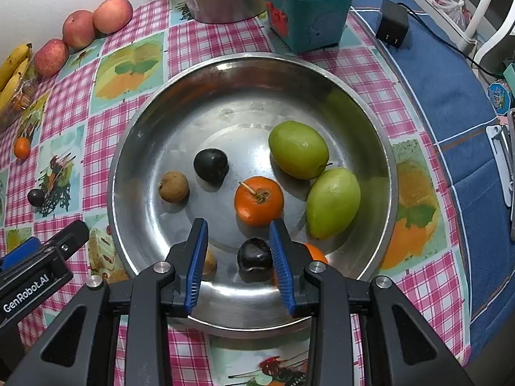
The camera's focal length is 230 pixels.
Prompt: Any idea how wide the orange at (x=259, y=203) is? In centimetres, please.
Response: About 4 cm.

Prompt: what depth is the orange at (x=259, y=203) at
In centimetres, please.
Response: About 15 cm.

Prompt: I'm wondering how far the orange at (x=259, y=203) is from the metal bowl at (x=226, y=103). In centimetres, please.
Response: About 11 cm.

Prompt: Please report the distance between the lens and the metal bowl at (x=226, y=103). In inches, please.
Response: About 8 in.

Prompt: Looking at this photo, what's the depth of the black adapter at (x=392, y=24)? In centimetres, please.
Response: About 18 cm.

